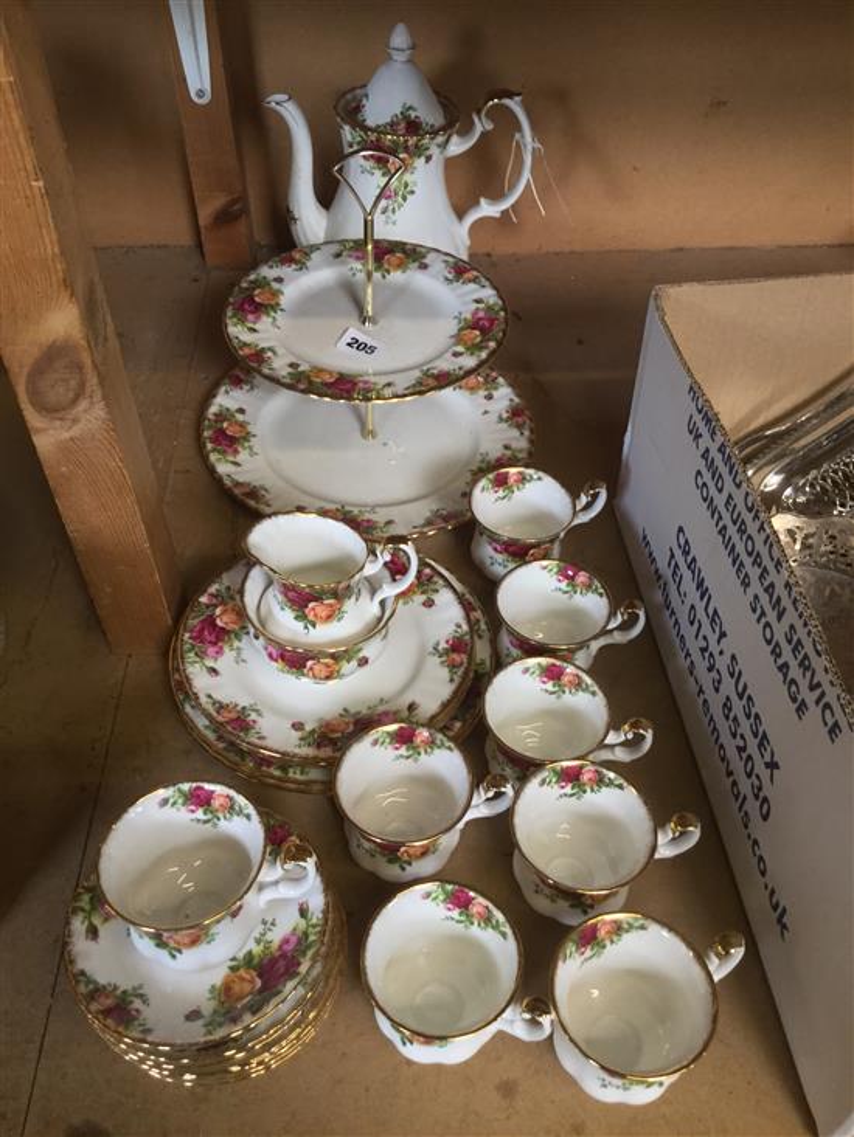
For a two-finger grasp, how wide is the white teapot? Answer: 18.8 cm.
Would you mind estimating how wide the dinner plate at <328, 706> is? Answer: 19.2 cm.
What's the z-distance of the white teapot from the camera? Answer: 117.8 cm.
